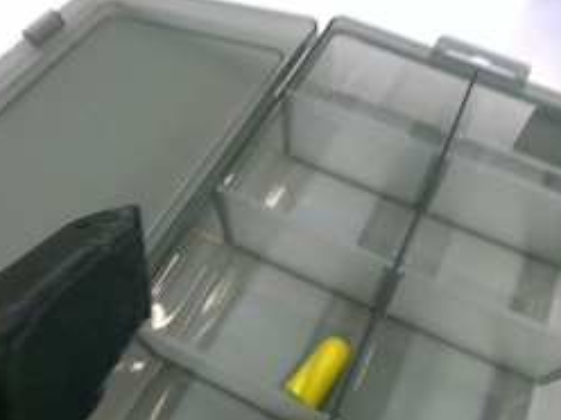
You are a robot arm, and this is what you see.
The camera's distance to the yellow earplug at (317, 369) comes out to 163 millimetres.
From the surface at (376, 102) to the yellow earplug at (317, 369) it is 131 millimetres.
Of the two, the surface at (292, 188) and the surface at (381, 265), the farther is the surface at (292, 188).
The surface at (109, 281) has a depth from the camera of 77 millimetres.
The camera is separated from the surface at (234, 93) by 240 millimetres.
The surface at (297, 382) and the surface at (292, 188) sit about 83 millimetres from each other.
The estimated depth of the surface at (71, 296) from the camera is 68 millimetres.
Seen from the camera, the surface at (297, 382) lies at a depth of 163 millimetres.
